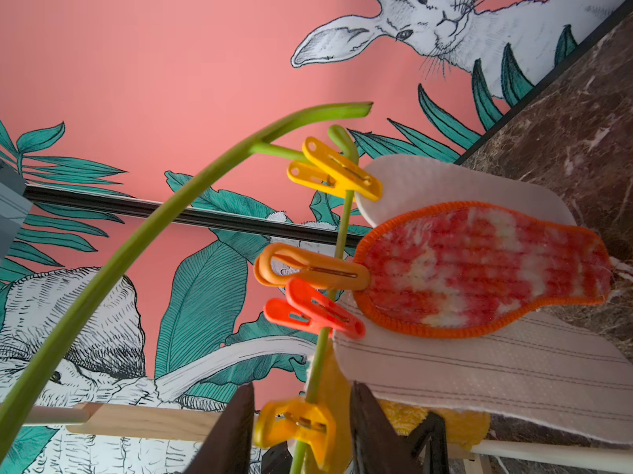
Euclidean distance the red-orange insole located at (486, 271) to the yellow peg located at (299, 425) = 13.4 cm
Euclidean distance point (485, 442) to point (225, 83) = 53.8 cm
Euclidean distance point (540, 397) to point (113, 267) = 23.1 cm
Euclidean distance point (397, 218) to point (321, 457) = 11.5 cm
the yellow peg located at (299, 425) camera range = 11.0 cm
